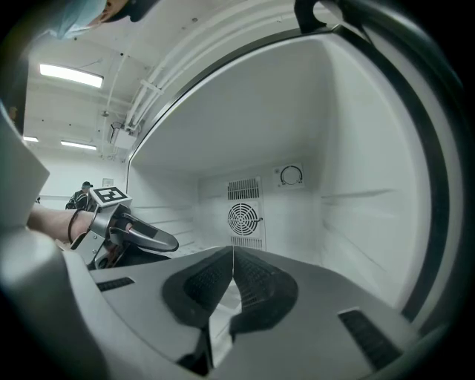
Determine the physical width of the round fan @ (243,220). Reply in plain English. Edge to edge, the round fan @ (243,220) spans 0.079 m.
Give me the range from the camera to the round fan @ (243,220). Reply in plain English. The depth of the round fan @ (243,220) is 0.261 m.
